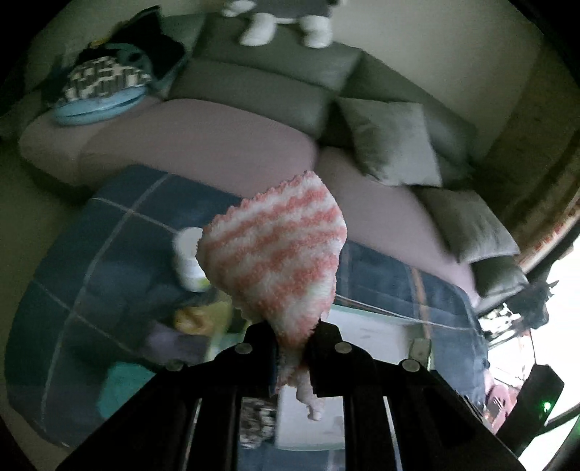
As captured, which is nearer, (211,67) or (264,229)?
(264,229)

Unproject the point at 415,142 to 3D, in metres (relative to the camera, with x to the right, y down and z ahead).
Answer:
(0.510, -0.430, 0.715)

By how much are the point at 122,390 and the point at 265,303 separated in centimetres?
20.1

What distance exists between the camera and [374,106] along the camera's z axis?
71.7 centimetres

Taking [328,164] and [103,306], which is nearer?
[103,306]

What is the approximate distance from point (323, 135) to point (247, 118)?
350mm

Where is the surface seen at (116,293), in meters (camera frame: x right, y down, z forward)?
(-0.263, 0.067, 0.260)

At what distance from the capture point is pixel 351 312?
0.362 meters

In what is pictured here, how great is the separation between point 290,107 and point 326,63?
0.953 feet

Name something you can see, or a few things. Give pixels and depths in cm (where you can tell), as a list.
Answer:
- pink-and-white fuzzy cloth (279, 250): 11.4 cm
- glass table (366, 322)

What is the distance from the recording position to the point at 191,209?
0.405 m

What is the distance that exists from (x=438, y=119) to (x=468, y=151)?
308mm

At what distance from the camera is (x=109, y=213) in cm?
32.0

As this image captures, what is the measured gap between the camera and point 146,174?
0.417m

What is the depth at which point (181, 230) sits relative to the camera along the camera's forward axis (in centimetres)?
36.8

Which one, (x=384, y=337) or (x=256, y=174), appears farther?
(x=256, y=174)

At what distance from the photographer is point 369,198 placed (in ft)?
2.172

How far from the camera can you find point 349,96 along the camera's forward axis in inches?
32.82
